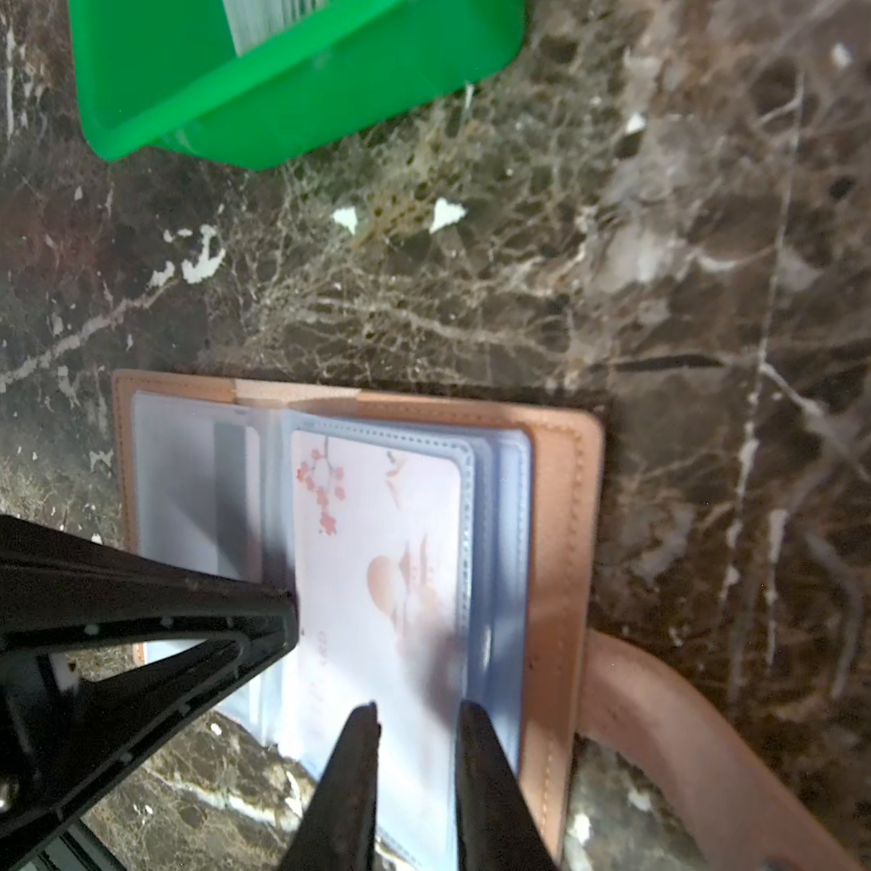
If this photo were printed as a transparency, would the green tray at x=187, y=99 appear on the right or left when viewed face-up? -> left
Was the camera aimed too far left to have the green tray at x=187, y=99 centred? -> no
